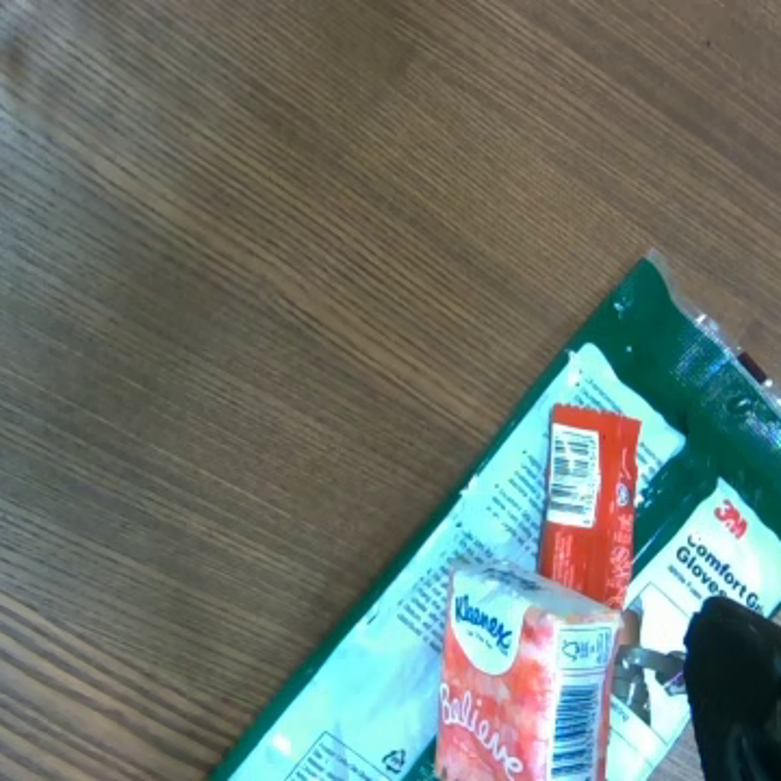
Splitting the image down the middle and listing items per half, on which half's list, left or right, does the red packet @ (x=593, y=469) appear?
Answer: right
With the gripper at the image centre, which of its sides is less likely to bump the package @ (x=530, y=632), left or right?
Answer: left
